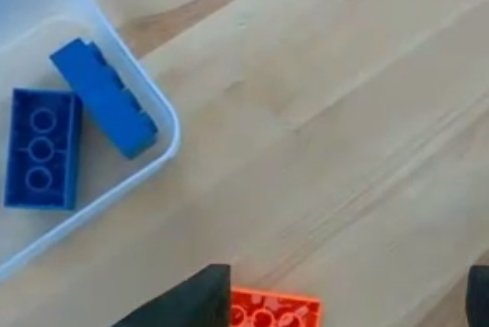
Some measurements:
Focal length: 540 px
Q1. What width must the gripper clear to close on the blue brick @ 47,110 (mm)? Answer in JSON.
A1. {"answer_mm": 35}

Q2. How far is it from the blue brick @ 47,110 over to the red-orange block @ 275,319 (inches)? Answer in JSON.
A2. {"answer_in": 6.7}

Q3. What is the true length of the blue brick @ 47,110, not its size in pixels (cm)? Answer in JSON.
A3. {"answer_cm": 6.3}

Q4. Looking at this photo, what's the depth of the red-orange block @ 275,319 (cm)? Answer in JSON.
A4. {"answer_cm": 30.5}

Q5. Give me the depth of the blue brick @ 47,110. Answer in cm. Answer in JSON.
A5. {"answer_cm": 28.7}

